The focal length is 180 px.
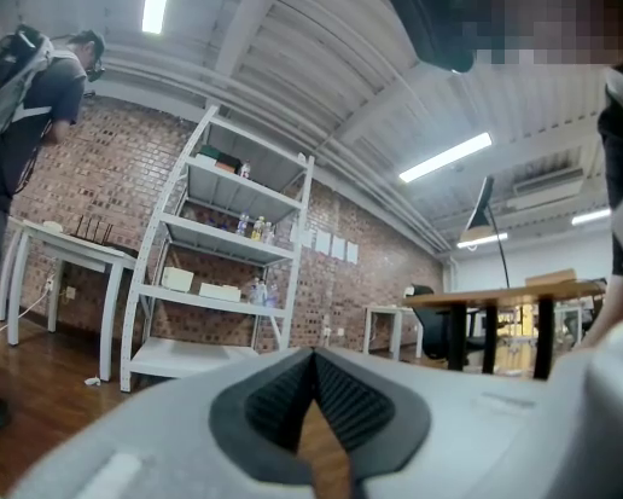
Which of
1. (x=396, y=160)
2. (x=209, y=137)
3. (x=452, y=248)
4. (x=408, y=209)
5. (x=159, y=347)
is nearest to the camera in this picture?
(x=159, y=347)

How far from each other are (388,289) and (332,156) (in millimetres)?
2398

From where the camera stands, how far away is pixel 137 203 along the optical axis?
1.221 meters

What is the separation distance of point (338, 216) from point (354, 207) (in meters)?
0.480

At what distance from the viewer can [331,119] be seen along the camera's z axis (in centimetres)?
219.7

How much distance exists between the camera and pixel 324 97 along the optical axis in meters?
1.907

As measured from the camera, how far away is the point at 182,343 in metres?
1.172

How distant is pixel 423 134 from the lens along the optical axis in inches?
87.14

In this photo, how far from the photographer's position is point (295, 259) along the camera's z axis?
4.563ft

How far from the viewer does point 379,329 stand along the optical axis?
108.94 inches

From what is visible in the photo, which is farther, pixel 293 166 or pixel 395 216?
pixel 395 216

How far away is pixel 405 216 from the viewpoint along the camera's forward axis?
354.2cm

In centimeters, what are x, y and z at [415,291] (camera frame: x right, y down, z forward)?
(114.9, 45.2, 183.2)

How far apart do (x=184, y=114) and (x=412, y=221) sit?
14.201ft

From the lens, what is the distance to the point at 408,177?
2272mm

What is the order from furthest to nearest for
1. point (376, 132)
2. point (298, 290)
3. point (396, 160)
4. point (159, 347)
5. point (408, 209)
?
point (408, 209) > point (396, 160) > point (376, 132) > point (298, 290) > point (159, 347)

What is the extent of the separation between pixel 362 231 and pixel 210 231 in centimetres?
246.7

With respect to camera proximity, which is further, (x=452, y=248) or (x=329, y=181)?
(x=452, y=248)

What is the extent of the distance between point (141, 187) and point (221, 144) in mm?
858

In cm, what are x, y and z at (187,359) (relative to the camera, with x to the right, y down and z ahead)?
(-79.4, 70.8, 90.9)

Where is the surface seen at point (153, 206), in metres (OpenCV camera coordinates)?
(-1.433, -0.420, 1.320)

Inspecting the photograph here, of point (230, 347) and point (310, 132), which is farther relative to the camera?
point (310, 132)

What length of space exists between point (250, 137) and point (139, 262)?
1.192 meters
